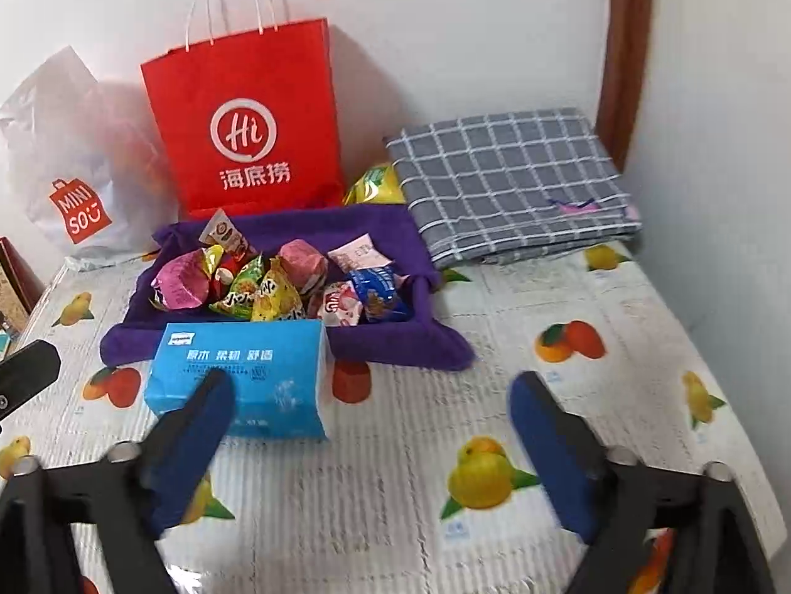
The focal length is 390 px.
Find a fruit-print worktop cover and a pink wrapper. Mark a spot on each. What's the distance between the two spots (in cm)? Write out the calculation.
Fruit-print worktop cover: pixel (346, 535), depth ~ 23.3 cm
Pink wrapper: pixel (304, 265), depth ~ 38.8 cm
Gap across the image ~ 20.3 cm
Depth gap = 38.8 - 23.3 = 15.5 cm
Distance = sqrt(gap across the image**2 + depth gap**2) = sqrt(20.3**2 + 15.5**2) = 25.5 cm
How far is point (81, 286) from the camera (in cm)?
46.7
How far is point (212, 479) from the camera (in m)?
0.268
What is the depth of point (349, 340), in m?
0.348
